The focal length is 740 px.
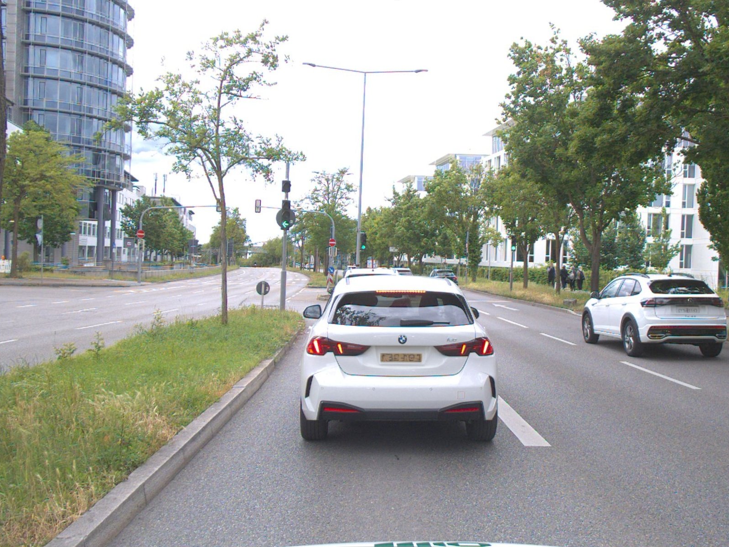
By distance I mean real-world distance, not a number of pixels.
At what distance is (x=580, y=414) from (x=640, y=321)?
241 inches

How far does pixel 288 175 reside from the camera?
73.3 feet

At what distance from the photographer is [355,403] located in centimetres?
611

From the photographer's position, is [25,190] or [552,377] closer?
[552,377]

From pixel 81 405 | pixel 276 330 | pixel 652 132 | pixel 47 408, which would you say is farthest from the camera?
pixel 652 132

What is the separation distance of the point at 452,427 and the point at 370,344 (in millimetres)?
1273

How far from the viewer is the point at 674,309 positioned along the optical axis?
12.5 m

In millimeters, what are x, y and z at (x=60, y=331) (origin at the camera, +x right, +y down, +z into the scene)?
(-7290, 1319, 17977)

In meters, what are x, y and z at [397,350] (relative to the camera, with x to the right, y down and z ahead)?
(0.28, 0.61, 6.17)

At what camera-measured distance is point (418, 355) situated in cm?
621

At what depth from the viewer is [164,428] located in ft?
20.1

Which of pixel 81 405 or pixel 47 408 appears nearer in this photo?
pixel 47 408

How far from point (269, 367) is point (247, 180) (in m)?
5.03

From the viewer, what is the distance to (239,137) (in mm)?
14685

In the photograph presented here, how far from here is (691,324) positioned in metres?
12.5

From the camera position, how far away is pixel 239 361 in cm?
1054

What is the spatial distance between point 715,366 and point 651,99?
950cm

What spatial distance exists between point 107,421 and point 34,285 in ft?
150

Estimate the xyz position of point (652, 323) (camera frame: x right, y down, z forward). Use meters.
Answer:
(5.14, 0.85, 12.95)

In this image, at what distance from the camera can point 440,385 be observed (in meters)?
6.13

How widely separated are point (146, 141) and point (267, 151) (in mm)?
2464

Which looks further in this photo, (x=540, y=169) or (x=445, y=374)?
(x=540, y=169)

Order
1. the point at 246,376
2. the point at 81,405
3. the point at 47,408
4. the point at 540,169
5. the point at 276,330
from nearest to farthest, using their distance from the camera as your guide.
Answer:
1. the point at 47,408
2. the point at 81,405
3. the point at 246,376
4. the point at 276,330
5. the point at 540,169
